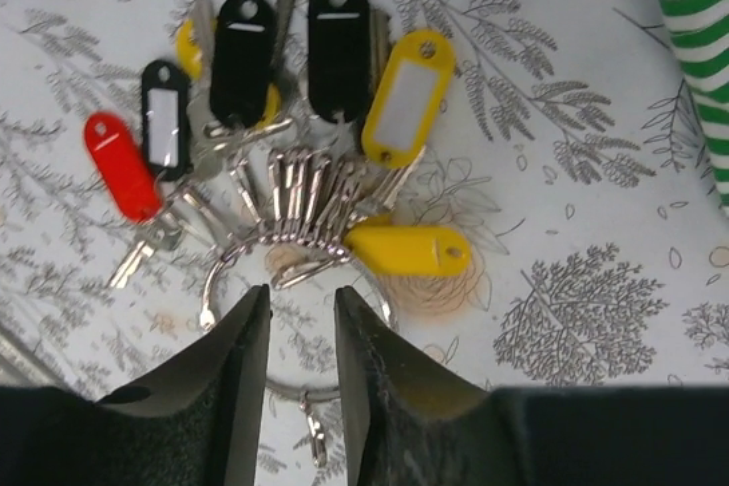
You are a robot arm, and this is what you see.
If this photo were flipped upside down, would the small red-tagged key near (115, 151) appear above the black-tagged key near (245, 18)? Yes.
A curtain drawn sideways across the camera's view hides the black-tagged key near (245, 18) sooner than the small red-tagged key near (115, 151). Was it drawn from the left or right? Right.
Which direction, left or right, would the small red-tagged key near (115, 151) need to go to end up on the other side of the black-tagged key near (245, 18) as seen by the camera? Right.
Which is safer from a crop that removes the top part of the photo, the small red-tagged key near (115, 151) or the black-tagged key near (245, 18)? The small red-tagged key.
